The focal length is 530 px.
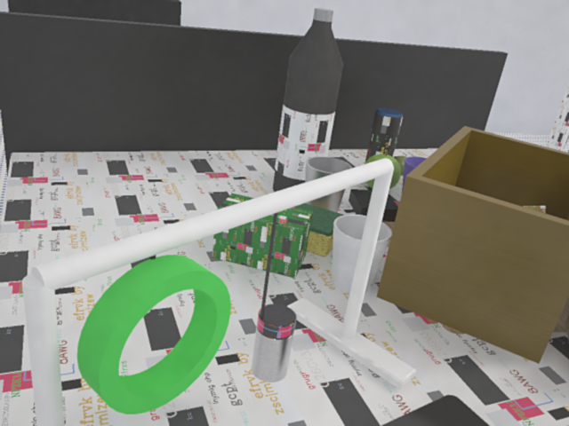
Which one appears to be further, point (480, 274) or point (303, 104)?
point (303, 104)

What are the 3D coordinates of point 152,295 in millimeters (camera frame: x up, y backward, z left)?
(-48, -308, 76)

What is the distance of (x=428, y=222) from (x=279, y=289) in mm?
202

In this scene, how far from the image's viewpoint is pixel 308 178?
82.8 centimetres

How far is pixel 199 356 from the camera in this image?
369 mm

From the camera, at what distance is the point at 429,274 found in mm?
641

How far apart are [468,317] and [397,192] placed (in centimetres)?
42.3

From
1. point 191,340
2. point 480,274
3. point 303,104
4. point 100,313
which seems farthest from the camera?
point 303,104

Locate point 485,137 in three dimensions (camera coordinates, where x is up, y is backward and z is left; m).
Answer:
(0.119, -0.833, -0.314)

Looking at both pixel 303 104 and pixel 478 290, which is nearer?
pixel 478 290

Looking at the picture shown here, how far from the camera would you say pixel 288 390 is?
523 mm

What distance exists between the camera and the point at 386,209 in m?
0.886

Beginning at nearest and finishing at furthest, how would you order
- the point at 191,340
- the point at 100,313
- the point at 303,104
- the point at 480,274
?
the point at 100,313 < the point at 191,340 < the point at 480,274 < the point at 303,104

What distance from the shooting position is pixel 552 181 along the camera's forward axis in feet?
2.643

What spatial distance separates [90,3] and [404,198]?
1378mm

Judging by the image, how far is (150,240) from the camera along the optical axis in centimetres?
31.6

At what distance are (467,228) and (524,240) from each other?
60 millimetres

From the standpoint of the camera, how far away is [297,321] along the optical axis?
2.042 feet

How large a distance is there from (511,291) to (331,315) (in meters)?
0.204

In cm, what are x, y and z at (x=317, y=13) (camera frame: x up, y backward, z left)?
(30.8, -82.3, -5.1)

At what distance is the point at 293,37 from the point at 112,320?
86.0 centimetres

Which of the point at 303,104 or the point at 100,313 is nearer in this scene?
the point at 100,313

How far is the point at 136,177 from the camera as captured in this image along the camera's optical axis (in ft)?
3.054
